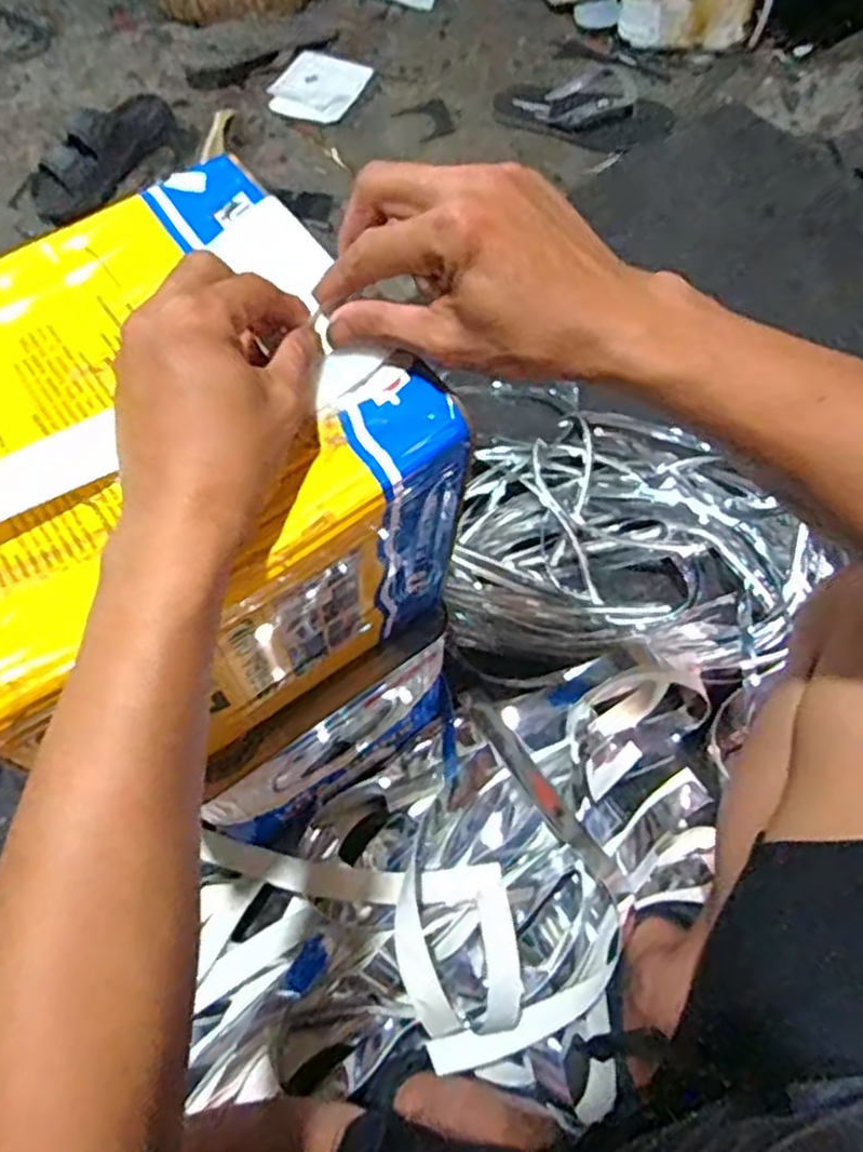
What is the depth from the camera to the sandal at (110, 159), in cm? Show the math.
Edge pixels: (38, 216), (159, 96)
Real size across the view ≈ 25.9 cm
Size in pixels = √((159 - 38)² + (216 - 96)²) = 170 px
Focal length ≈ 760 px
Distance from the camera = focal length × real size / size in pixels = 760 × 25.9 / 170 = 115.8 cm
